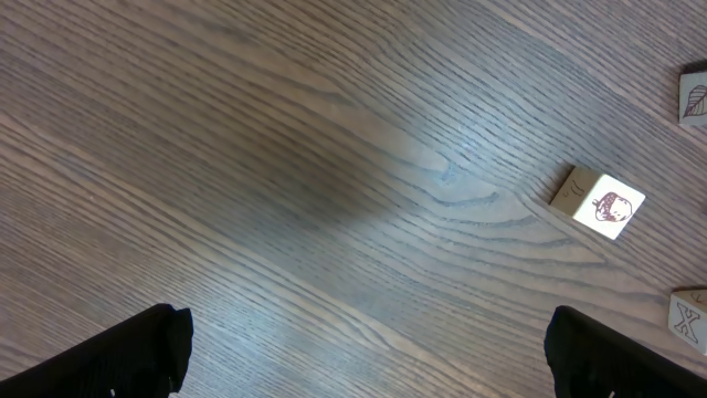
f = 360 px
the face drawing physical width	0.8 in
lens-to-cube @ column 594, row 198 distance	8.1 in
